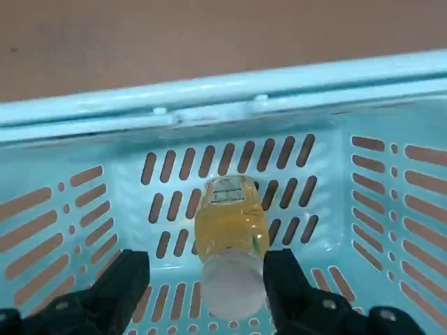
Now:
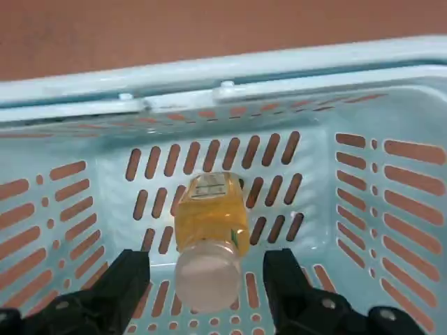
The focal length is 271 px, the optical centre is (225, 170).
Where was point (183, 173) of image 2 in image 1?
[198, 176]
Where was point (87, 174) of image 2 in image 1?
[104, 179]
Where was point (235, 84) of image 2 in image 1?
[268, 97]
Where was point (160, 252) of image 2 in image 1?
[175, 254]
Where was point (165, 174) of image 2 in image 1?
[181, 178]
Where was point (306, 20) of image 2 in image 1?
[321, 22]
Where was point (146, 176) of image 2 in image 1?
[161, 180]
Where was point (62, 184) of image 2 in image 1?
[81, 190]
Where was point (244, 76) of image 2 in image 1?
[278, 90]
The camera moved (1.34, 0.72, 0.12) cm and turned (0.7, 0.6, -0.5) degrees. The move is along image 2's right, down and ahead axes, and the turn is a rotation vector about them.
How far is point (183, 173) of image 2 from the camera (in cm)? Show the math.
Match in image 1: (198, 176)
Lens distortion: small
Corrected for the turn = (198, 176) rotated by (-0.7, -0.6, 0.5) degrees = (195, 179)
Disparity in x = 195 - 183 = 12 px
Pixels from centre = 195 - 225 = -30 px
Depth = (focal length * move right - pixels from centre * move ahead) / disparity = (271 * 1.34 - (-30) * 0.12) / 12 = (363.14 - (-3.6)) / 12 = 366.74 / 12 = 30.6 cm
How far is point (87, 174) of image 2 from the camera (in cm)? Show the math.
Match in image 1: (104, 179)
Lens distortion: small
Corrected for the turn = (104, 179) rotated by (-0.7, -0.6, 0.5) degrees = (100, 181)
Disparity in x = 100 - 87 = 13 px
Pixels from centre = 100 - 225 = -125 px
Depth = (focal length * move right - pixels from centre * move ahead) / disparity = (271 * 1.34 - (-125) * 0.12) / 13 = (363.14 - (-15)) / 13 = 378.14 / 13 = 29.1 cm
